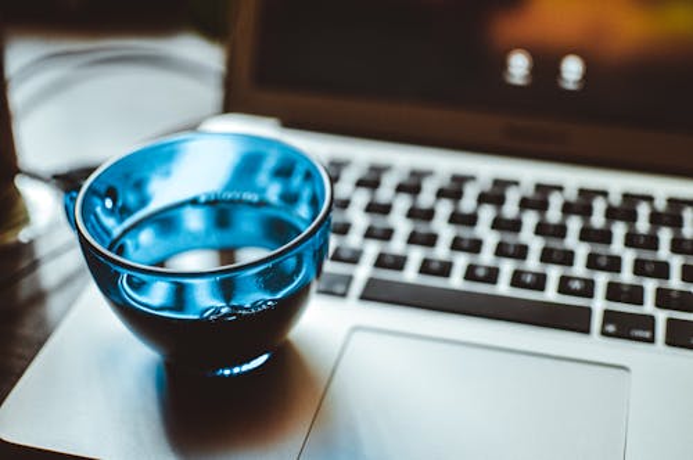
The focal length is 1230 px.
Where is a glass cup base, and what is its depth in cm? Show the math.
Pixel: (221, 370)
Edges: (169, 370), (266, 362)
Span in the image = √((266 − 169)² + (370 − 362)²) = 97 px
Real span ≈ 3.6 cm
Distance from the camera = focal length × real span / span in the image = 1230 × 3.6 / 97 = 45.6 cm
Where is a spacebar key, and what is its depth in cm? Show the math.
Pixel: (480, 305)
Edges: (363, 288), (588, 319)
Span in the image = √((588 − 363)² + (319 − 288)²) = 227 px
Real span ≈ 9.0 cm
Distance from the camera = focal length × real span / span in the image = 1230 × 9.0 / 227 = 48.8 cm
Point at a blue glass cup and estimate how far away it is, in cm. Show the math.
Pixel: (218, 240)
Edges: (71, 223), (323, 259)
Span in the image = √((323 − 71)² + (259 − 223)²) = 255 px
Real span ≈ 9.7 cm
Distance from the camera = focal length × real span / span in the image = 1230 × 9.7 / 255 = 46.8 cm
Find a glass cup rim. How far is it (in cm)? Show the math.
Pixel: (218, 269)
Edges: (76, 219), (331, 202)
Span in the image = √((331 − 76)² + (219 − 202)²) = 256 px
Real span ≈ 8.6 cm
Distance from the camera = focal length × real span / span in the image = 1230 × 8.6 / 256 = 41.3 cm
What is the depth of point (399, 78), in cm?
58.6
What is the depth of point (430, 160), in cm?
57.9
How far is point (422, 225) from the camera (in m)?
0.53
